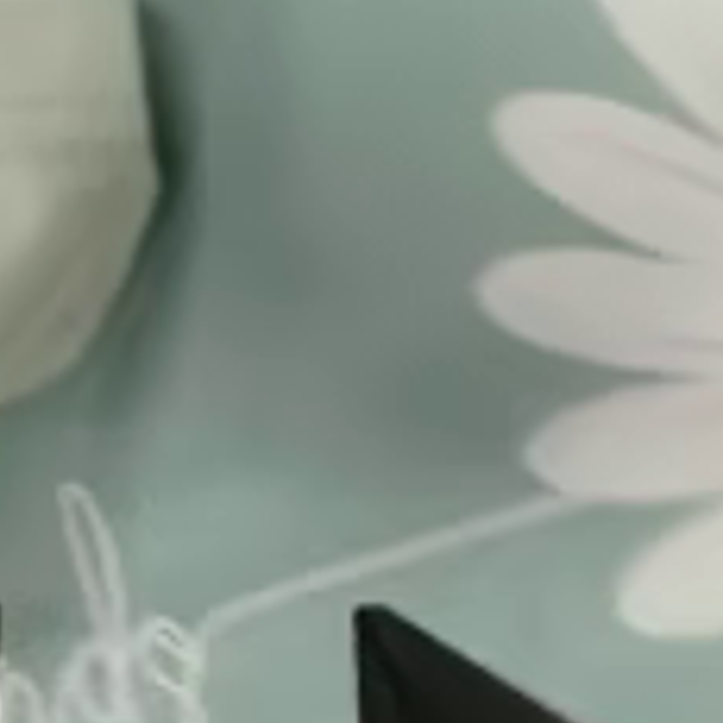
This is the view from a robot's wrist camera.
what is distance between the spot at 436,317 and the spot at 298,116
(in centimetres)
approx. 3.1 centimetres
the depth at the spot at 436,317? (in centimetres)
approx. 18.2 centimetres
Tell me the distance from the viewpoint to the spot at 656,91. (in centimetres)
approx. 16.4 centimetres
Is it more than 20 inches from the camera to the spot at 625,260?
nope
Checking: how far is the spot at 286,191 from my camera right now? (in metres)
approx. 0.185 metres
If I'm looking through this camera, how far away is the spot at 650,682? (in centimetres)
approx. 18.8 centimetres
